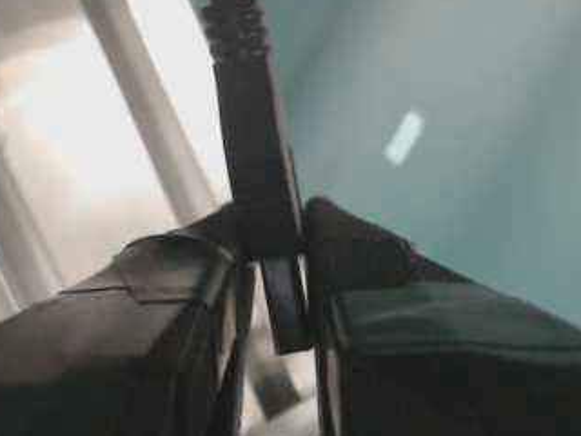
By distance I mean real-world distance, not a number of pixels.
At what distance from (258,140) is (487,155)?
120 mm

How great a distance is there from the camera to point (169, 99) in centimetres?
18.9

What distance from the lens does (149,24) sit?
188 mm

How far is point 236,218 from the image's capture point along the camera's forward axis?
5.99 inches

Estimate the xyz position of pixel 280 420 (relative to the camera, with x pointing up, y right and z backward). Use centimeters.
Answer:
(-3.4, -0.2, -19.4)

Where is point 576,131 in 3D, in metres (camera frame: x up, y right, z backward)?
(0.021, 0.069, -0.276)

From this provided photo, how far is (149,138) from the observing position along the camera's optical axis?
18.7 cm

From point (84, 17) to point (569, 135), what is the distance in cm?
13.6

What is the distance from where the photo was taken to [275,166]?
0.499ft

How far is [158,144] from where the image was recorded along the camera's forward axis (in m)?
0.188

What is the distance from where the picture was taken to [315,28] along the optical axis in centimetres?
23.7

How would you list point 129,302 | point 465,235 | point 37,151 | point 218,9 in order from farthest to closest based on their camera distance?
point 465,235 > point 37,151 > point 218,9 > point 129,302

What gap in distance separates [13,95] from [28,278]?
0.028 metres

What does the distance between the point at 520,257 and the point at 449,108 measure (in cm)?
3.9

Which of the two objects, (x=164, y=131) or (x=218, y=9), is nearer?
(x=218, y=9)

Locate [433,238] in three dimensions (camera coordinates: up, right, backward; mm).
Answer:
(-5, 31, -252)

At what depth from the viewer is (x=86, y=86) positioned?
0.596ft

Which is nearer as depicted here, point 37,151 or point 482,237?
point 37,151

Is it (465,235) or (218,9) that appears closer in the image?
(218,9)

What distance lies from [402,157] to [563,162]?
1.89 inches

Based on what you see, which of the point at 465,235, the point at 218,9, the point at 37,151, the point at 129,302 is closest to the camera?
the point at 129,302

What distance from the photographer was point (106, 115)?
0.602ft

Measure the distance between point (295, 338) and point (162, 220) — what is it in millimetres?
43
